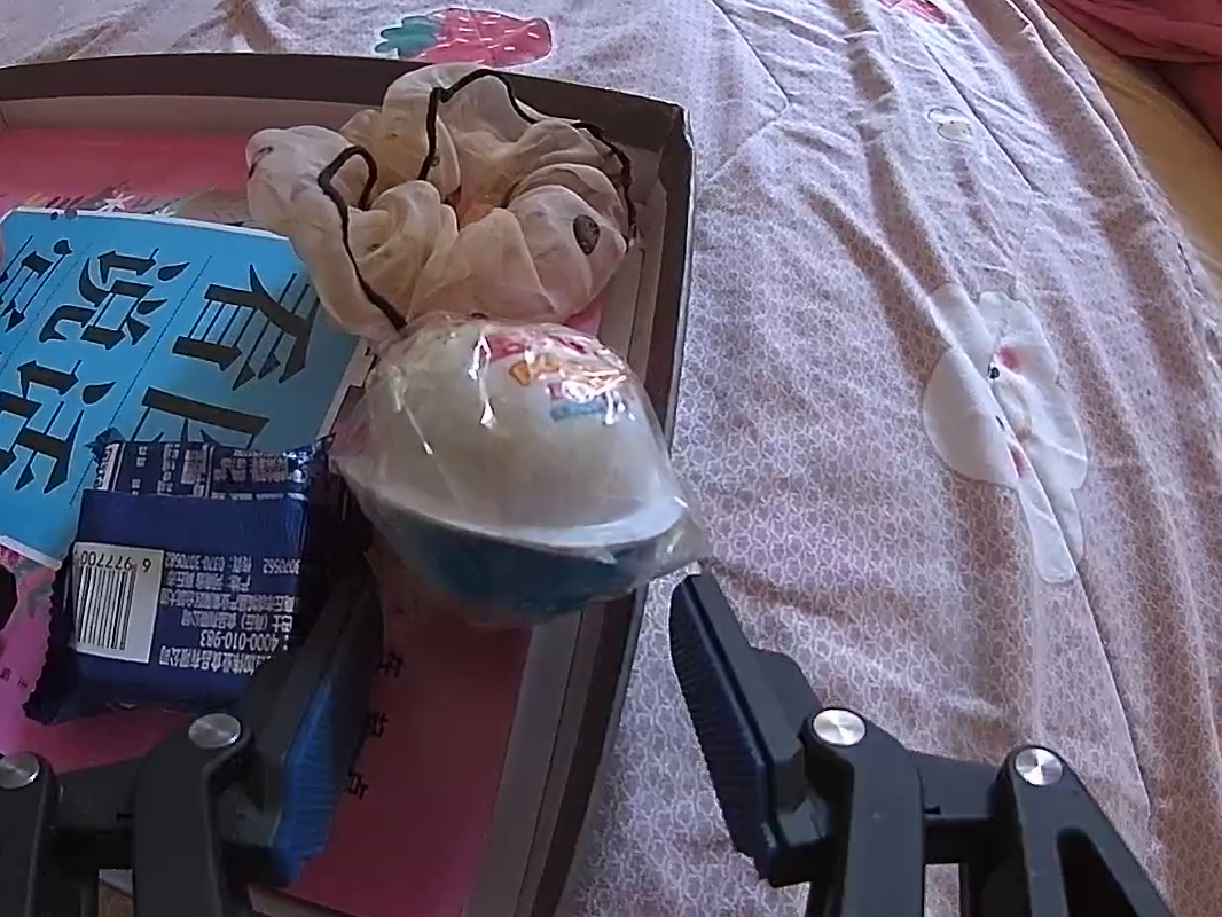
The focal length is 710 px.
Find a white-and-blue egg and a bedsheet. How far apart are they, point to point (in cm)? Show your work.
White-and-blue egg: at (521, 465), depth ~ 9.1 cm
Bedsheet: at (939, 208), depth ~ 22.3 cm
Gap across the image ~ 17.5 cm
Depth gap = 22.3 - 9.1 = 13.2 cm
Total distance = sqrt(gap across the image**2 + depth gap**2) = sqrt(17.5**2 + 13.2**2) = 21.9 cm
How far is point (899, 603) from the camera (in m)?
0.145
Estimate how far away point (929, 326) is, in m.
0.187
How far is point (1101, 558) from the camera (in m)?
0.150
